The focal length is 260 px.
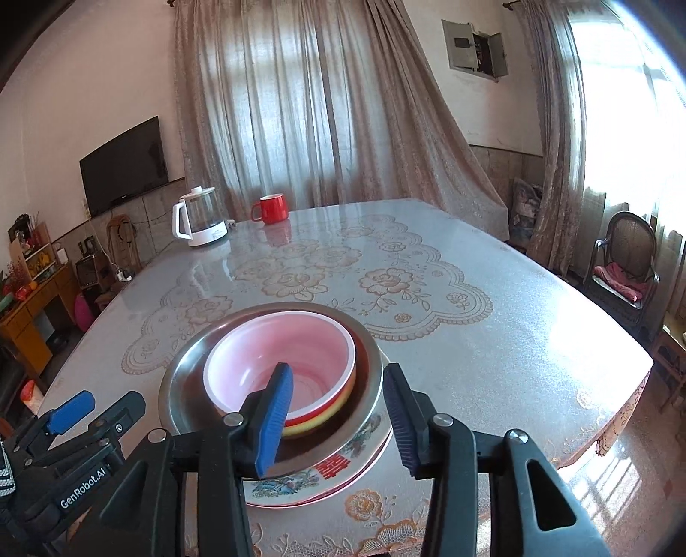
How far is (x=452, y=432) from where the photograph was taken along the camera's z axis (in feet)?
0.218

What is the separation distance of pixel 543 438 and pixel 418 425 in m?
0.202

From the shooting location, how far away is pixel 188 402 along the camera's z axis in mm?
173

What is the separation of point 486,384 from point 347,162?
1901 mm

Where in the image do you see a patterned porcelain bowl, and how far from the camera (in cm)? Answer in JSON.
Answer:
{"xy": [300, 486], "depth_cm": 13.6}

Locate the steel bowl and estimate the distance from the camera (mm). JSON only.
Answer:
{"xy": [188, 364], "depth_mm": 202}

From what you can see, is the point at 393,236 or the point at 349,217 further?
the point at 349,217

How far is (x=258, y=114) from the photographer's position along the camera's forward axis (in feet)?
4.889

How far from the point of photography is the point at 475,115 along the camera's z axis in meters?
1.755

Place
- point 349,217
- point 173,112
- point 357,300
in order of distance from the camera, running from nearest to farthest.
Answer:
point 357,300 < point 349,217 < point 173,112

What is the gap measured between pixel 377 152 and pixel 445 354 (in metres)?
1.805

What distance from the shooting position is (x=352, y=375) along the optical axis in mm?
171

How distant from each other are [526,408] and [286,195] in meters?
1.953

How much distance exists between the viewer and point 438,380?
0.795 feet

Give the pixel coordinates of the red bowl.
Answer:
(296, 369)

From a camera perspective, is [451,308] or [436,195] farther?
[436,195]

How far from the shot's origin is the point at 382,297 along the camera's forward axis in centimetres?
38.1

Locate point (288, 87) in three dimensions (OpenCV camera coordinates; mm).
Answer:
(-346, -1520, 1407)

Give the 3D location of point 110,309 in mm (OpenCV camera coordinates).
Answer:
(-541, 23, 456)

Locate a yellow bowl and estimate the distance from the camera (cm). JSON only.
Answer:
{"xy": [317, 424], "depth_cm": 15.4}

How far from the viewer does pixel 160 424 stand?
8.38 inches
